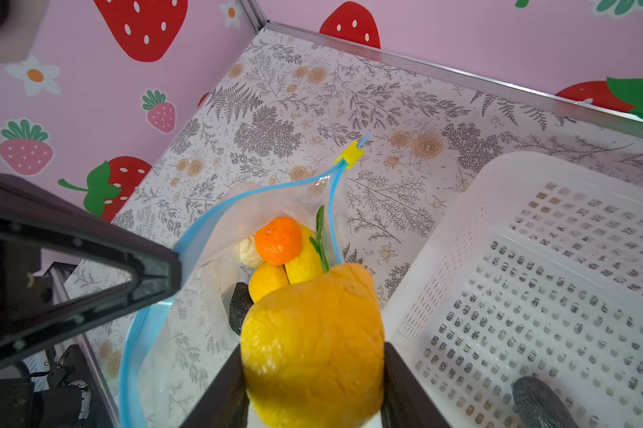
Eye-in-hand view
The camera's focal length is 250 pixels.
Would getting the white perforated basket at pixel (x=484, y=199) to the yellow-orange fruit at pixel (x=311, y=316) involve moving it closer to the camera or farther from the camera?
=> closer
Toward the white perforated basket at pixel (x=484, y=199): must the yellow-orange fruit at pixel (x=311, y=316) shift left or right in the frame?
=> right
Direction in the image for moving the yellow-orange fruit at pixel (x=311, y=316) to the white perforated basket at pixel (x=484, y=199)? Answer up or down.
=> up
